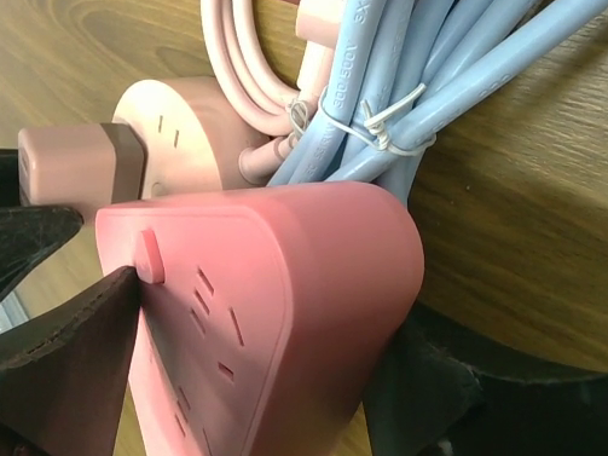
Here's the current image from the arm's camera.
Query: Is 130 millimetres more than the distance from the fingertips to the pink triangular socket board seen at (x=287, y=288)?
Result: Yes.
